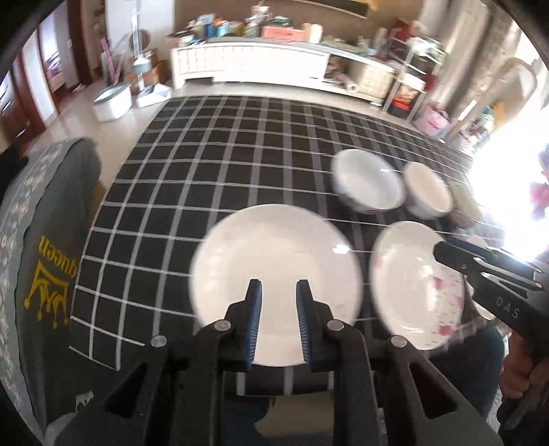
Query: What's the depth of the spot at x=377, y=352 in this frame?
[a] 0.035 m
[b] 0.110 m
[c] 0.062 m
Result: [c] 0.062 m
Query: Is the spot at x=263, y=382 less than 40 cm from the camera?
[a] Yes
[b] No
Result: [a] Yes
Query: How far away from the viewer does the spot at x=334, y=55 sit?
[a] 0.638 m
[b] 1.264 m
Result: [b] 1.264 m
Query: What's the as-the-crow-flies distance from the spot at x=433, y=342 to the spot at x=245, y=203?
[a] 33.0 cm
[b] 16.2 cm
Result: [a] 33.0 cm
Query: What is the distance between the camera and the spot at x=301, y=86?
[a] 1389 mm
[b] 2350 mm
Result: [a] 1389 mm
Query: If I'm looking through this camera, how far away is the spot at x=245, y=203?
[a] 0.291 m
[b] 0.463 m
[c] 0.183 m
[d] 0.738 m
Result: [a] 0.291 m
